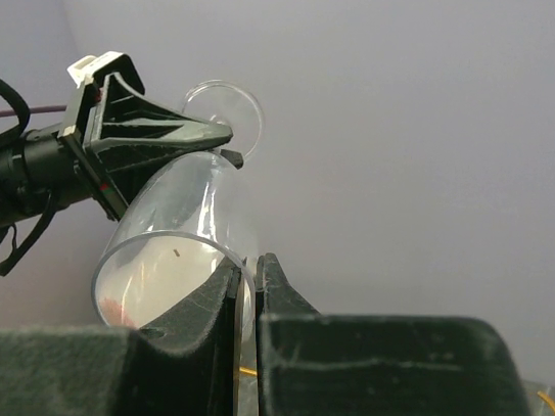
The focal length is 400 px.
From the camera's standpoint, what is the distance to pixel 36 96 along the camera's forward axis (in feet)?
2.223

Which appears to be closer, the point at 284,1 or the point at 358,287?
the point at 284,1

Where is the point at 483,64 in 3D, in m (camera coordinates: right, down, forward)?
(0.256, -0.178, 0.502)

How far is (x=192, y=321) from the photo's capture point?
82 millimetres

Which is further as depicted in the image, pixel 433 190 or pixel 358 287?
pixel 358 287

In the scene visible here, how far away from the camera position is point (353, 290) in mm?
723

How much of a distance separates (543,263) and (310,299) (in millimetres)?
386

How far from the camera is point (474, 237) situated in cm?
59.4

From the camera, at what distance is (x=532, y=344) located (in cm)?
62.5

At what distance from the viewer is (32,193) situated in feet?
0.872

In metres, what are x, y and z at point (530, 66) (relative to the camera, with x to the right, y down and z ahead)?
(0.302, -0.168, 0.482)

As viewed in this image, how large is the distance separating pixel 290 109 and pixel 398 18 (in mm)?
197

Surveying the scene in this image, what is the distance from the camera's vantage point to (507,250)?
1.910 feet

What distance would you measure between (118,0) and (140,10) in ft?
0.157

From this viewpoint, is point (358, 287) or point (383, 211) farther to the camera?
point (358, 287)

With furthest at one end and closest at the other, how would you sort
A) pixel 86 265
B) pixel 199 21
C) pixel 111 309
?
pixel 86 265, pixel 199 21, pixel 111 309

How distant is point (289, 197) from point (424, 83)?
280 millimetres

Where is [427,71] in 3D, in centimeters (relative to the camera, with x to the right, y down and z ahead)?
(19.7, -18.0, 53.1)

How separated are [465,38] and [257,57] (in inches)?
11.42

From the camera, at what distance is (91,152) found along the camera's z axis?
23.1cm

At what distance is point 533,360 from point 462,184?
315 mm

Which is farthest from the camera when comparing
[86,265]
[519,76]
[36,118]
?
[86,265]

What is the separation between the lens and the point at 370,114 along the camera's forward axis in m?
0.584
